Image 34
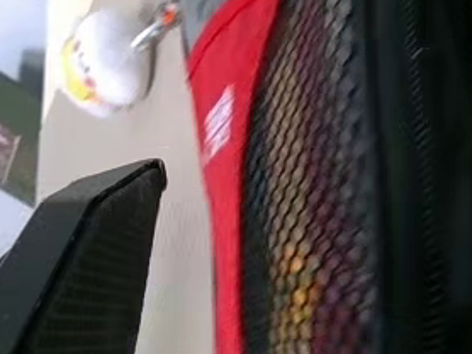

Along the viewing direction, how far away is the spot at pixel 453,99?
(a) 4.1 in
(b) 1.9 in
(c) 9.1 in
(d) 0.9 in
a
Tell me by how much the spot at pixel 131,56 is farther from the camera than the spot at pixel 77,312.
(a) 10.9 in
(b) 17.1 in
a
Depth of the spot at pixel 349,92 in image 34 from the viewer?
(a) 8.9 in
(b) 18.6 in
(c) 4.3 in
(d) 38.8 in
c
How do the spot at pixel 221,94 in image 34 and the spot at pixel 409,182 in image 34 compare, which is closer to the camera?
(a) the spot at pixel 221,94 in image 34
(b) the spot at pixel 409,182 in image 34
b
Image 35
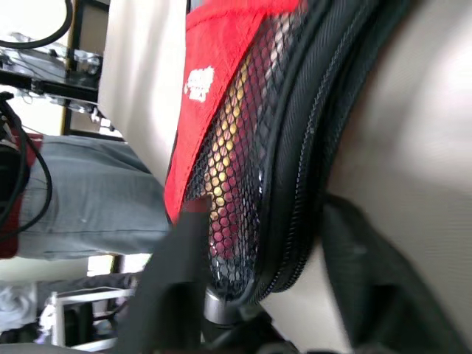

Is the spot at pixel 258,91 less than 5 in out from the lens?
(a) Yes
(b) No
a
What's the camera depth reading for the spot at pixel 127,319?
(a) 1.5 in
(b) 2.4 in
b
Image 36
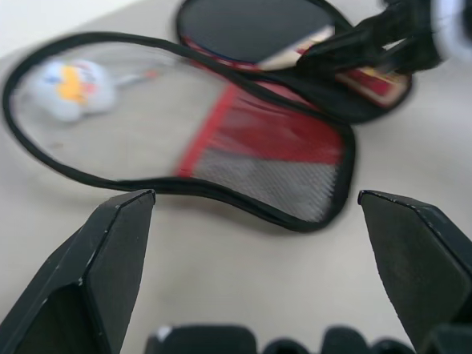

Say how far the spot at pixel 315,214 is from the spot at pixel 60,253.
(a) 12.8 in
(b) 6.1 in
b
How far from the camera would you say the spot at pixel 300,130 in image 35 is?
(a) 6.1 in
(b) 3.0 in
b
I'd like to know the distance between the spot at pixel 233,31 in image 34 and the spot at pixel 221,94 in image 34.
0.7 in
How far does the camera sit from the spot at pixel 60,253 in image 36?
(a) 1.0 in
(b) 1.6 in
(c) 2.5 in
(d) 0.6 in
c
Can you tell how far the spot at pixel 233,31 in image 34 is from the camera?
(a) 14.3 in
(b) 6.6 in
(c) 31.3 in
b
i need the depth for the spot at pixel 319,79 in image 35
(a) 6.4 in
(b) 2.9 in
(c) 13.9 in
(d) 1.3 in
b
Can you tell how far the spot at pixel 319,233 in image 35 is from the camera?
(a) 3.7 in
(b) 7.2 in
a
